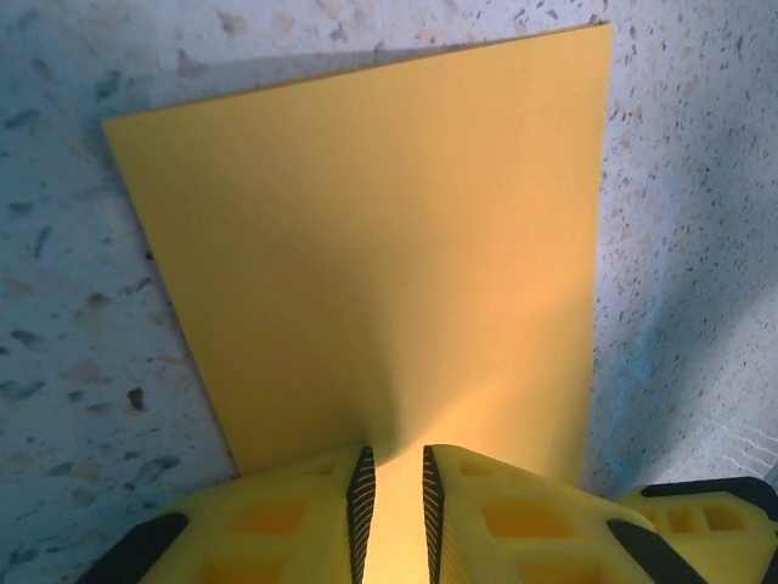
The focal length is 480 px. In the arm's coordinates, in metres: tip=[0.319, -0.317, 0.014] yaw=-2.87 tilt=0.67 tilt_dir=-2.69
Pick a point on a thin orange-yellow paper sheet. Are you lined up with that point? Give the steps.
Thin orange-yellow paper sheet: at (371, 236)
Where the gripper would land if lowered straight down: (386, 456)
Gap right in the picture ≈ -0.003 m
Gap up in the picture ≈ 0.045 m
Picture right, in the arm's axes = (cos(yaw), sin(yaw)) = (cos(-2.87), sin(-2.87)) = (-0.963, -0.268)
Picture up, in the arm's axes = (-sin(yaw), cos(yaw)) = (0.268, -0.963)
Move = gap right × picture right + gap up × picture up = -0.003 × (-0.963, -0.268) + 0.045 × (0.268, -0.963) = (0.015, -0.043) m
Goal = tip + move = (0.319, -0.317) + (0.015, -0.043) = (0.334, -0.360) m
Distance to move = √(0.015² + (-0.043)²) = 0.046 m
Lined up (within 0.02 m)? 0.046 ≥ 0.02, so no
